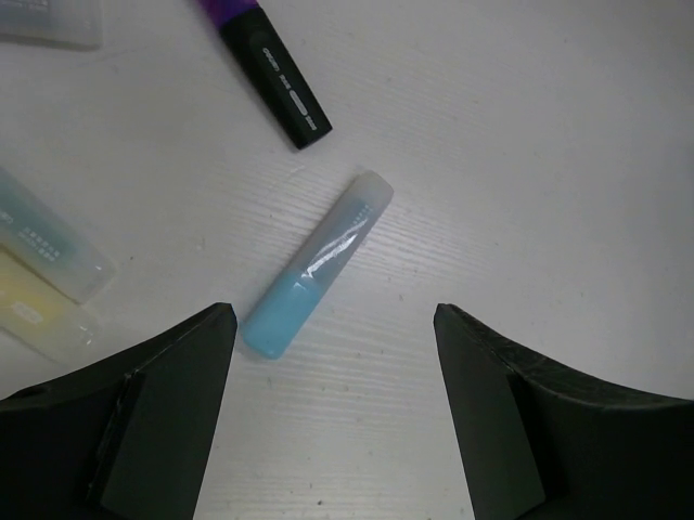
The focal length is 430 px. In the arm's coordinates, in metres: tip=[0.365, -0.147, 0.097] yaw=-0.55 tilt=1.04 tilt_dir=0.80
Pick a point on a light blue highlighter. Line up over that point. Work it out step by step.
Light blue highlighter: pixel (285, 308)
Spot straight below the gripper: (289, 312)
Offset right in the image: about -0.002 m
Offset up in the image: about 0.002 m
Image right, in the arm's axes = (cos(yaw), sin(yaw)) = (cos(-0.55), sin(-0.55)) = (0.853, -0.523)
Image up, in the arm's axes = (-sin(yaw), cos(yaw)) = (0.523, 0.853)
Move = offset right * image right + offset up * image up = -0.002 * (0.853, -0.523) + 0.002 * (0.523, 0.853) = (-0.001, 0.003) m
Goal = tip + move = (0.365, -0.147) + (-0.001, 0.003) = (0.364, -0.144) m
Length of the move = sqrt((-0.001)^2 + 0.003^2) = 0.003 m
Lined up before moving (within 0.02 m)? 0.003 < 0.02, so yes
